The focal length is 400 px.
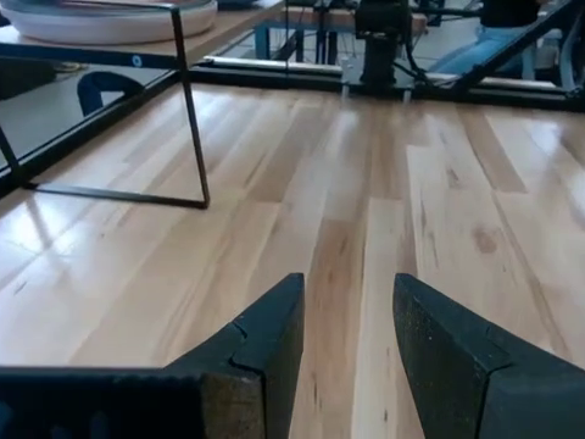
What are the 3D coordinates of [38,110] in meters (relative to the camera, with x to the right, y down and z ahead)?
(-1.802, -0.775, 2.916)

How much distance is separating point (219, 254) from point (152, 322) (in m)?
0.08

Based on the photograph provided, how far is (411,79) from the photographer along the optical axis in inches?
27.62

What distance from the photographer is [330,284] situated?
1.012ft

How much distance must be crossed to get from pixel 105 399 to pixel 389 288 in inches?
11.28

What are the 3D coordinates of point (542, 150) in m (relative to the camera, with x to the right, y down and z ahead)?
(0.343, -0.094, 0.516)

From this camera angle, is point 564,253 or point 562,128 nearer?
point 564,253

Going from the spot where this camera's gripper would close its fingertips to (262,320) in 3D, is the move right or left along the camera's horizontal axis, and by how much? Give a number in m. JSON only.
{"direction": "left", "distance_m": 0.023}

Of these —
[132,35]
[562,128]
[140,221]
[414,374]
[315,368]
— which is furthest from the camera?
[562,128]

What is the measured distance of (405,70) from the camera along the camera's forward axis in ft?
2.32

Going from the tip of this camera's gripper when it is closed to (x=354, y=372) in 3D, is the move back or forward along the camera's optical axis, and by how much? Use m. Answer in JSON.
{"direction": "forward", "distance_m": 0.136}

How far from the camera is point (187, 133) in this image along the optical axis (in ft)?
1.82

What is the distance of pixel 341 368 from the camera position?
9.72 inches

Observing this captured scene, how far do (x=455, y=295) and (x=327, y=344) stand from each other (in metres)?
0.11

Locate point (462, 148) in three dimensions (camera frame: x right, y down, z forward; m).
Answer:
(0.232, -0.097, 0.523)

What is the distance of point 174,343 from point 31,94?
3647mm

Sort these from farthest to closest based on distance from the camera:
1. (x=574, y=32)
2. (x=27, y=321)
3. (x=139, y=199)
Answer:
(x=574, y=32) > (x=139, y=199) > (x=27, y=321)

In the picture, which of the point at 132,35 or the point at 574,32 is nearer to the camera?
the point at 132,35

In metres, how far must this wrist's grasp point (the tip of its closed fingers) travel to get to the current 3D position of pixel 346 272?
0.21

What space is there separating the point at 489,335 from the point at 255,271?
0.869 feet

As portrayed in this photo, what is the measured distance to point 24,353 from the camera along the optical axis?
263mm

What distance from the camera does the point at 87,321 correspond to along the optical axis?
28.3 centimetres

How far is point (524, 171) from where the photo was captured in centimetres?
46.4

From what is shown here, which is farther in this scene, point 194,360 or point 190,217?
point 190,217

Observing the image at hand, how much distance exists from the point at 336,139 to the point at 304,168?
0.10 meters

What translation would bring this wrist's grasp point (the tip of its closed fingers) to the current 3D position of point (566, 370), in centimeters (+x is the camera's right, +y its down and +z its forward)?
(2.4, 0.3, -5.2)

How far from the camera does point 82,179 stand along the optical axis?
447 mm
